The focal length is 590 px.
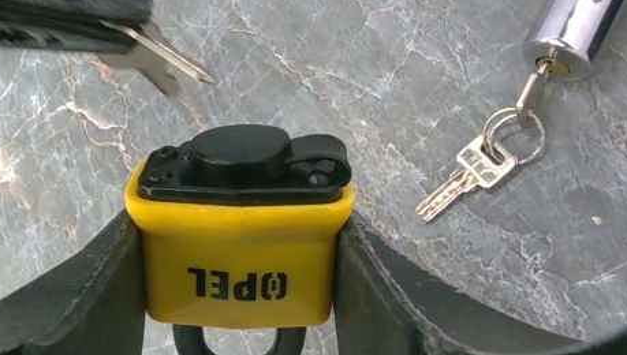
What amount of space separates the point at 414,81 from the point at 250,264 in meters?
0.141

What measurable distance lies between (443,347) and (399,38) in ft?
0.654

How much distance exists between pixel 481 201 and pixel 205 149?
13.1 centimetres

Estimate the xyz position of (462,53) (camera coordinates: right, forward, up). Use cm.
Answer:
(5.9, 24.1, 5.0)

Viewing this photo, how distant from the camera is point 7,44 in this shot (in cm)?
11.0

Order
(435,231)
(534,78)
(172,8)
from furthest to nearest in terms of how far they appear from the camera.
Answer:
(172,8)
(435,231)
(534,78)

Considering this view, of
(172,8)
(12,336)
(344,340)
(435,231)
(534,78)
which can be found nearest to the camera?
(12,336)

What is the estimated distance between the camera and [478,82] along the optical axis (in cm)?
23.7

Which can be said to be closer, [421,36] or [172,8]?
[421,36]

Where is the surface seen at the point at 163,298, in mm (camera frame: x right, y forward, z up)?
(-34, 131, -27)

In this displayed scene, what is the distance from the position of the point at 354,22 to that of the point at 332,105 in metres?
0.039

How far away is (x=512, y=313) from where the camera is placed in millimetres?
215

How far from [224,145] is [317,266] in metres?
0.033

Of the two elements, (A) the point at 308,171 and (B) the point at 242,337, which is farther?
(B) the point at 242,337

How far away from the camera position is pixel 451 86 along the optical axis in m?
0.239

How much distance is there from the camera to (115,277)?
3.90 inches

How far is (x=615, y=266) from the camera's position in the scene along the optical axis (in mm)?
210

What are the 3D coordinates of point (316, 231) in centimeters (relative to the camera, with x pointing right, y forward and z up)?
(0.0, 12.6, -1.1)

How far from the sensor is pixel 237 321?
13.4 centimetres

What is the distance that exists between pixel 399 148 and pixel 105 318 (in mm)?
166

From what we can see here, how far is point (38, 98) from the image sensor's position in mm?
301

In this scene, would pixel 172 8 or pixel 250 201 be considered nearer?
pixel 250 201

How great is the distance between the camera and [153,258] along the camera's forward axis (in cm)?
12.7
